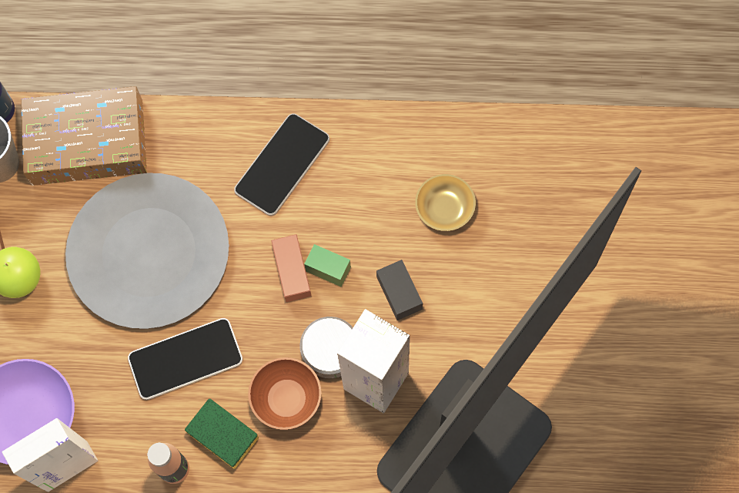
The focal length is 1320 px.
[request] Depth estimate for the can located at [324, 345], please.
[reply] about 1.89m
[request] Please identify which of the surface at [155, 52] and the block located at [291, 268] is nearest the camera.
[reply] the block located at [291, 268]
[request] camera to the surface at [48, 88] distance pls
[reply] about 2.98m
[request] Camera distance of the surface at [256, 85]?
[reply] about 2.97m
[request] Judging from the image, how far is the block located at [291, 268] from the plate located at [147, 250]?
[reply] about 0.22m
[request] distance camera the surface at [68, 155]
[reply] about 1.97m
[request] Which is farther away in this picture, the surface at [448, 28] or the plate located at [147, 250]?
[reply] the surface at [448, 28]
